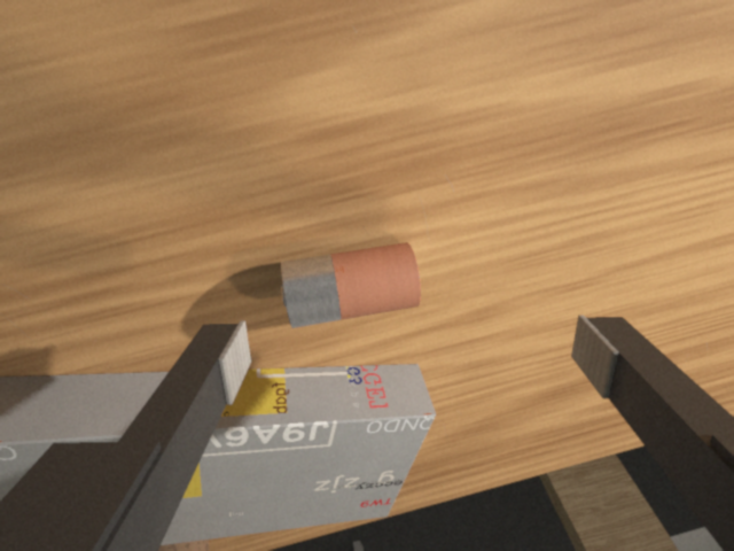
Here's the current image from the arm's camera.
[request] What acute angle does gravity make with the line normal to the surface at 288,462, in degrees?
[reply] 0
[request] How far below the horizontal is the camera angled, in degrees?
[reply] 49
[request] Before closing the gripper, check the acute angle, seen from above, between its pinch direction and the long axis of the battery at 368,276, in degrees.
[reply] 1
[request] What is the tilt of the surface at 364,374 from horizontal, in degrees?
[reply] 90
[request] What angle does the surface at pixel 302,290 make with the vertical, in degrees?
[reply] 46
